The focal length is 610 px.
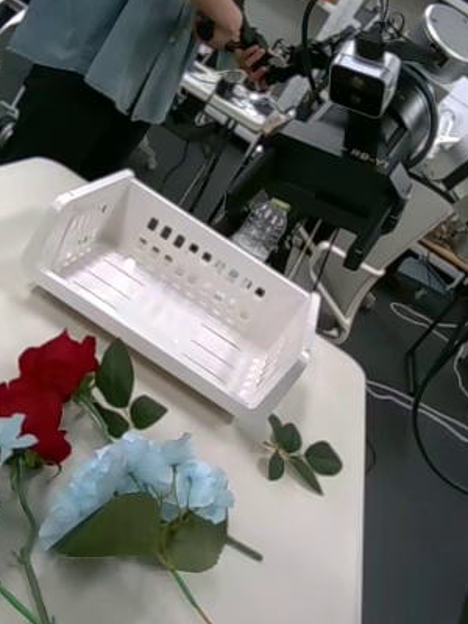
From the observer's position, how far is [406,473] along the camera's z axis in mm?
2485

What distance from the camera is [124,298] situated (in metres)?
0.86

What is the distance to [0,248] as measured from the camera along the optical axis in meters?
0.80

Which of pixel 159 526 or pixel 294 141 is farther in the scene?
pixel 159 526

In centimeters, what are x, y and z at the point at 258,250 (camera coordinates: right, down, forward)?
(4.0, -10.5, 104.5)

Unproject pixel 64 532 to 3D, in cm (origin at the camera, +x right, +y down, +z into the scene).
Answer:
(-13.7, 17.9, 48.6)

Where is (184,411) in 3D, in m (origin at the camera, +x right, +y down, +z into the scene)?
(-0.060, 0.120, 0.742)

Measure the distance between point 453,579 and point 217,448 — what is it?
1721 mm

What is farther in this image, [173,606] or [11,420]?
[173,606]

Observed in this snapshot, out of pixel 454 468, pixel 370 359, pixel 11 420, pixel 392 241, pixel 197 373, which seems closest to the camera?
pixel 11 420

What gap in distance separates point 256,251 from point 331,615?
0.59 meters

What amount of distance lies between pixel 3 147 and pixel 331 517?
208.1cm

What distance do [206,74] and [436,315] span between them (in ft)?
7.59

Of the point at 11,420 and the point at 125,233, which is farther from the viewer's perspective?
the point at 125,233

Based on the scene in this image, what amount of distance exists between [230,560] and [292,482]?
0.18 metres

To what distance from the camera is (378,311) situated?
390.6 cm

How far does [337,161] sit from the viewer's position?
0.45 metres

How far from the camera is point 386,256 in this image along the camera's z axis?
199.7cm

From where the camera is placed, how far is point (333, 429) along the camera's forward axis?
2.966ft

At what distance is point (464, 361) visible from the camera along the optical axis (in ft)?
12.81

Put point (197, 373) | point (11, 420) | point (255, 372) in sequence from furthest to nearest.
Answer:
1. point (255, 372)
2. point (197, 373)
3. point (11, 420)

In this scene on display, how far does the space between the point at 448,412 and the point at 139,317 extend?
268.8 cm

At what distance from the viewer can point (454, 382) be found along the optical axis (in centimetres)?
355.4
